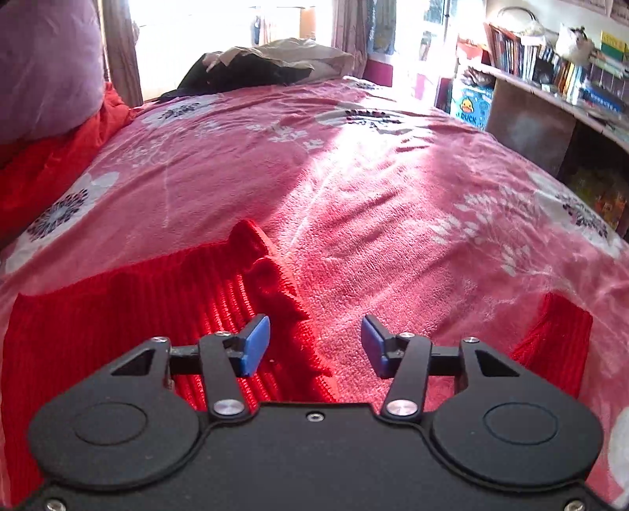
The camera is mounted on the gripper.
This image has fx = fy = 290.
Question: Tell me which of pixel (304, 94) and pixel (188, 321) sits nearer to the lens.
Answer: pixel (188, 321)

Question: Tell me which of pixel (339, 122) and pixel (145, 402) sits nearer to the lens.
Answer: pixel (145, 402)

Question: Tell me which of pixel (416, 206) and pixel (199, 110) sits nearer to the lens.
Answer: pixel (416, 206)

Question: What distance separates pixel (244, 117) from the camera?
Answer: ~52.9cm

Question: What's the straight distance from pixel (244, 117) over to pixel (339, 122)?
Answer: ~19.0cm

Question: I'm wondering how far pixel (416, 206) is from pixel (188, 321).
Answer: ~25.6cm

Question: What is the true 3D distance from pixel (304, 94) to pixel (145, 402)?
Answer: ~76.5cm

